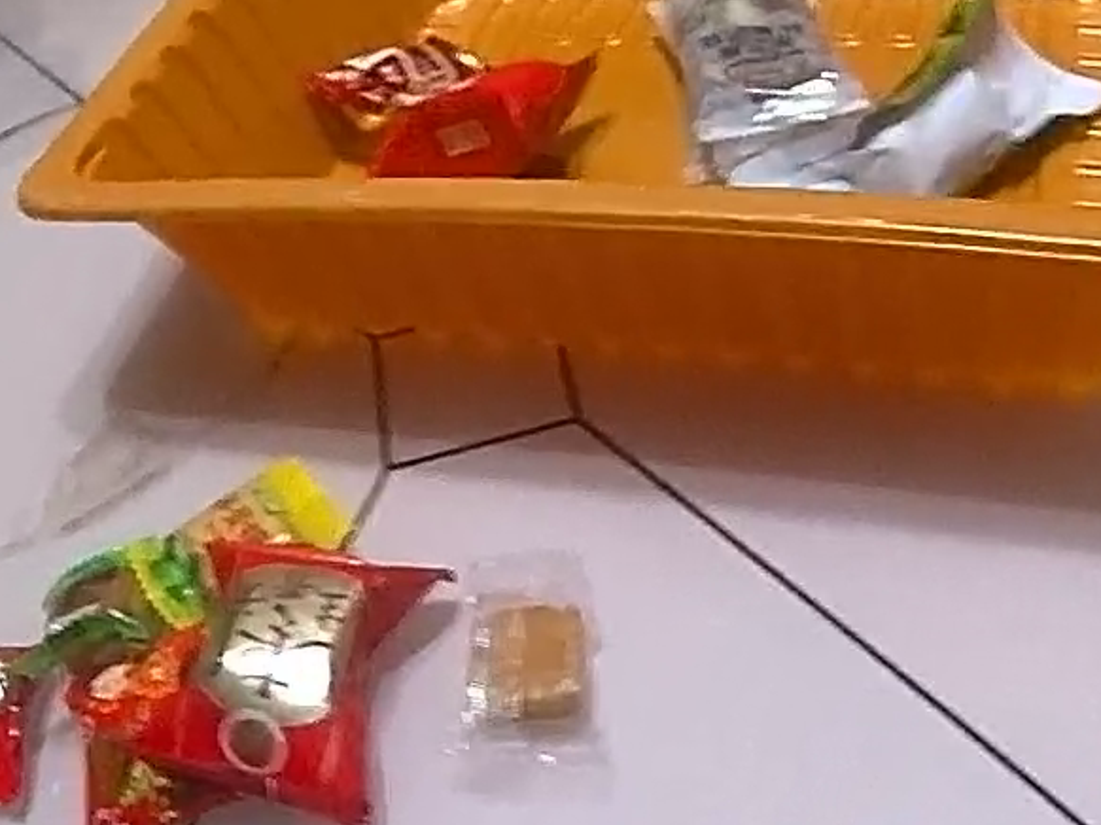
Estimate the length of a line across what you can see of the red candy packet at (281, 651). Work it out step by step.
Actual span ≈ 5.0 cm
Opposite edges: (238, 791), (313, 551)
Span in the image = sqrt((313 - 238)^2 + (791 - 551)^2) = 251 px
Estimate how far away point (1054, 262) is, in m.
0.243
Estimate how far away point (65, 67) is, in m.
0.512
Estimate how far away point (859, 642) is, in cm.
26.4
